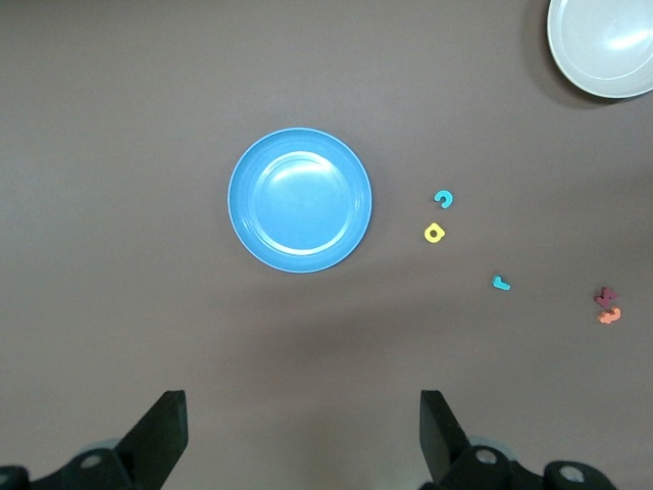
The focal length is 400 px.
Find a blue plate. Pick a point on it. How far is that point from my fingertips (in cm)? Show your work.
Where the fingertips would meet: at (304, 399), depth: about 16.4 cm
Blue plate: at (300, 191), depth: about 55.8 cm
Forward = object depth - fingertip depth = 55.8 - 16.4 = 39.4 cm
Right of the fingertips: about -3.1 cm
Down from the fingertips: about -14.4 cm
Distance = sqrt(forward^2 + right^2 + down^2) = sqrt(39.4^2 + (-3.1)^2 + (-14.4)^2) = 42.1 cm
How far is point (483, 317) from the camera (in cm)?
59.0
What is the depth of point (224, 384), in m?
0.61
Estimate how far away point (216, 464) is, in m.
0.64
